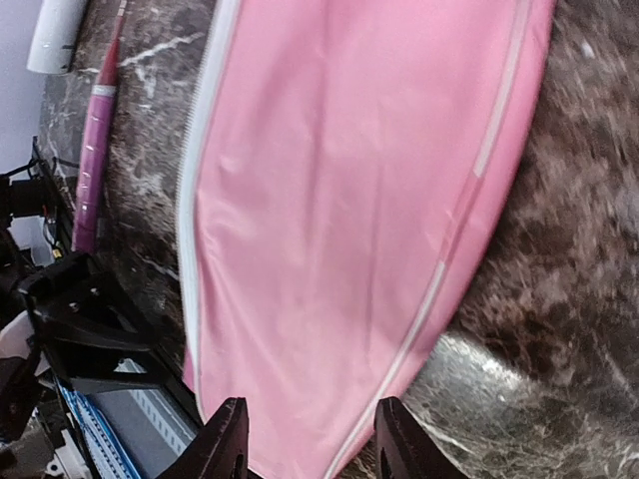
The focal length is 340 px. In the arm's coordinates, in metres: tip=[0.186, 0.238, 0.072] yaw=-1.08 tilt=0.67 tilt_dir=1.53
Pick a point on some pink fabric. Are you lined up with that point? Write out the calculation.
Pink fabric: at (349, 204)
Where the gripper would land, going straight down: (377, 356)
Offset right in the picture ≈ -0.014 m
Offset up in the picture ≈ 0.061 m
Picture right, in the arm's axes = (cos(yaw), sin(yaw)) = (cos(-1.08), sin(-1.08)) = (0.471, -0.882)
Picture up, in the arm's axes = (-sin(yaw), cos(yaw)) = (0.882, 0.471)
Move = offset right * picture right + offset up * picture up = -0.014 * (0.471, -0.882) + 0.061 * (0.882, 0.471) = (0.047, 0.041) m
Goal = tip + move = (0.186, 0.238) + (0.047, 0.041) = (0.233, 0.279) m
Length of the move = sqrt(0.047^2 + 0.041^2) = 0.062 m
Lined up (within 0.02 m)? 0.062 >= 0.02, so no
